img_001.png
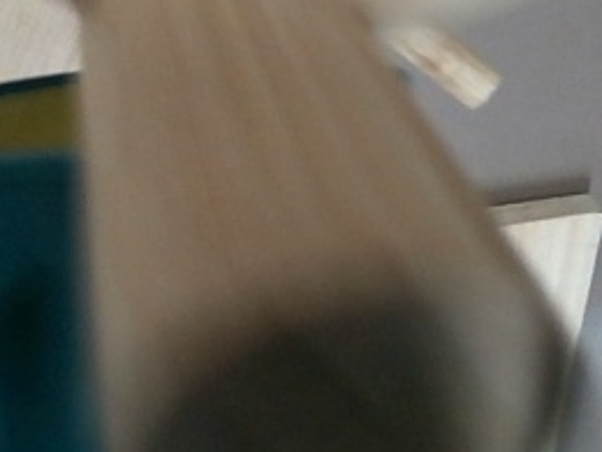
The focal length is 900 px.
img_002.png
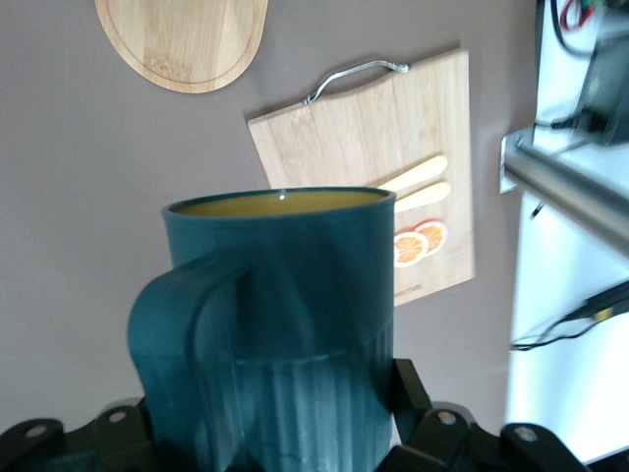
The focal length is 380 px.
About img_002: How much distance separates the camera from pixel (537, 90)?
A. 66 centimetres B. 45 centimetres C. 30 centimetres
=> B
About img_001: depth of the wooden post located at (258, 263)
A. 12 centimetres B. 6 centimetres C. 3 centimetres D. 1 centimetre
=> B
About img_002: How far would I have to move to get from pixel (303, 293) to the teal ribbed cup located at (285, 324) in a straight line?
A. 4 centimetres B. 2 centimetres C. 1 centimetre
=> C
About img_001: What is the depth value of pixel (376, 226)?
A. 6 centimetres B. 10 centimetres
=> A
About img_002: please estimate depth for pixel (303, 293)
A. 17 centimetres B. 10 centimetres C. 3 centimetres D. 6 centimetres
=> B
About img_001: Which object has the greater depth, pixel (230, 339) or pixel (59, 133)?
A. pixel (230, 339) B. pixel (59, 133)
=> B
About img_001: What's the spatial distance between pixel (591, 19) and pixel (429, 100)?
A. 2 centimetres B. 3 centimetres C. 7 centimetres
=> C
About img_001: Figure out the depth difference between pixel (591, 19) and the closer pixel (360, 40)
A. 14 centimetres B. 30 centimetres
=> B
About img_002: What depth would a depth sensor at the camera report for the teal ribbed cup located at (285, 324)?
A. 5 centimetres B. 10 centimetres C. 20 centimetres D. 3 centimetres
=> B
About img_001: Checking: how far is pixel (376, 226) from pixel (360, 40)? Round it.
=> 2 centimetres
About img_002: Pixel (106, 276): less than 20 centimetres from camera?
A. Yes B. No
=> B
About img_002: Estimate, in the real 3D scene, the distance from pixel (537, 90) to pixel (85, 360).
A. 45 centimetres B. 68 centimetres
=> B
